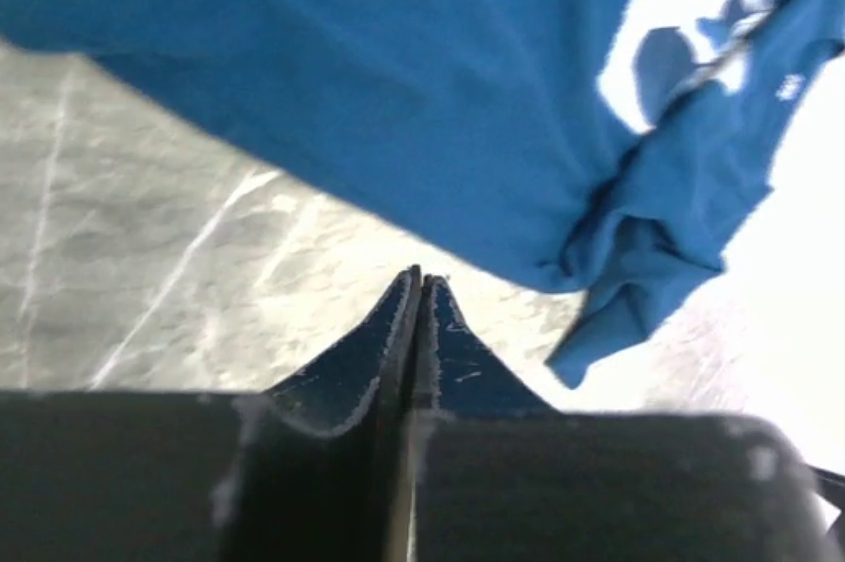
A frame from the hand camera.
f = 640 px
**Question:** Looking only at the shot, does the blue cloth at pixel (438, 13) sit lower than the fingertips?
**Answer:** no

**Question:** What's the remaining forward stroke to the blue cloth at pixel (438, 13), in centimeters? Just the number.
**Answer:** 12.8

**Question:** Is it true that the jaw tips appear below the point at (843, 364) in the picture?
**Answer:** no

